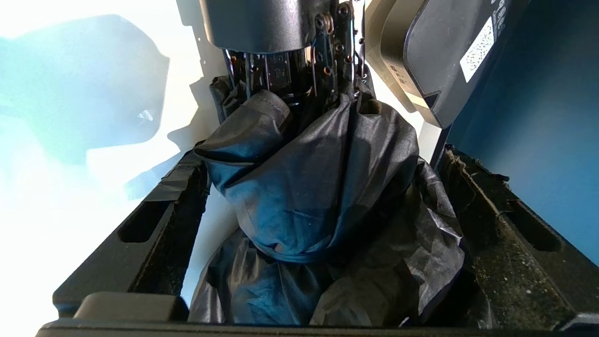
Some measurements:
Q: What's the distance to the spot at (220, 202) from the camera position? Tell me briefly.
A: The camera is 5.5 inches from the spot at (220, 202).
Q: Determine the distance from the spot at (261, 268) to the spot at (192, 64). Tell me briefly.
A: Estimated: 2.9 inches.
Q: How far back from the lens is the spot at (7, 185)? Tell me briefly.
A: Depth: 3.5 inches.
Q: Which of the spot at (261, 268) or the spot at (429, 118) is the shorter distance from the camera? Tell me briefly.
A: Going with the spot at (261, 268).
Q: What's the range from the camera to the spot at (41, 203)? Tell me briefly.
A: 3.9 inches.
Q: Tell me the distance from the viewpoint to the spot at (192, 64). Tell me briefly.
A: The camera is 4.1 inches from the spot at (192, 64).
Q: how far the spot at (41, 203) from the spot at (429, 118)
Tell me briefly.
A: They're about 8.0 inches apart.
